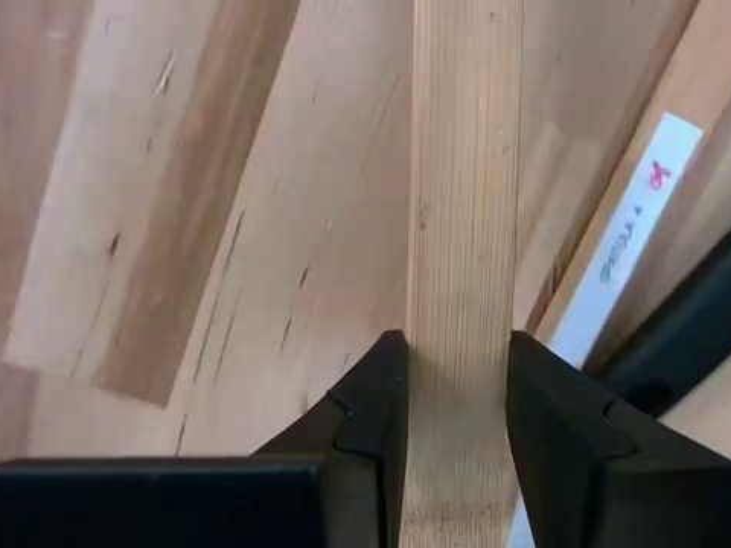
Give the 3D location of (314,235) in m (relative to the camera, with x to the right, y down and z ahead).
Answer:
(-0.013, -0.010, 0.134)

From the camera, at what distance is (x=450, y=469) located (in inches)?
3.90

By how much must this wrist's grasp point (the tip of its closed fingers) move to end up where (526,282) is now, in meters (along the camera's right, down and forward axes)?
(0.026, -0.018, 0.029)

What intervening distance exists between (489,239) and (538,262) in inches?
2.11

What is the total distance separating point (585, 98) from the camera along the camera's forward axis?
0.127 meters

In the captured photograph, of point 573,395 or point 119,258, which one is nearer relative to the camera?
point 573,395

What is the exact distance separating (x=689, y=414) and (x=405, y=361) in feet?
0.376

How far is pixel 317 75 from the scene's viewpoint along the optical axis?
125mm

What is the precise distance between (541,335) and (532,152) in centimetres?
5.2

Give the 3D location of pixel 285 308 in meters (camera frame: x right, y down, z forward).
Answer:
(-0.022, 0.009, 0.138)

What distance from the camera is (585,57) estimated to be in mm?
124

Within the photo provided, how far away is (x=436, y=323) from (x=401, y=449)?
24 millimetres

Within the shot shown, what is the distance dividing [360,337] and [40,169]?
0.091 m

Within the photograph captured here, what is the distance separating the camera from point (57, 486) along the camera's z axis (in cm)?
3.6

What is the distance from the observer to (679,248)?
0.445 feet

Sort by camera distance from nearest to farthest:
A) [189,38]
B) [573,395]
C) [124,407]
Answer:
[573,395], [189,38], [124,407]

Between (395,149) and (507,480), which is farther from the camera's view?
(395,149)

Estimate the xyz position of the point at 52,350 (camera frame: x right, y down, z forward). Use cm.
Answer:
(-8.4, 2.1, 14.0)

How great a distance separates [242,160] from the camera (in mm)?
130

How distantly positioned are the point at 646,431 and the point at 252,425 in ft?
0.367

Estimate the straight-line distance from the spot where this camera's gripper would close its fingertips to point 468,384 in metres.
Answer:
0.013

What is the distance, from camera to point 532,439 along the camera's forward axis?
0.258ft

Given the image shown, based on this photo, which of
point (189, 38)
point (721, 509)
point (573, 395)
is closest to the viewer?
point (721, 509)

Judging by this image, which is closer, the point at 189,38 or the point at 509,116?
the point at 509,116

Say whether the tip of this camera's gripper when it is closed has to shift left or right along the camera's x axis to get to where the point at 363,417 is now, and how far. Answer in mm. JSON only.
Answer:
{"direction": "left", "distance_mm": 20}

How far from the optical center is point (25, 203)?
0.131 metres

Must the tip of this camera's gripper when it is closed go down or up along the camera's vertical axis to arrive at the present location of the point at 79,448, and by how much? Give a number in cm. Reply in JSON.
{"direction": "down", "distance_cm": 3.0}
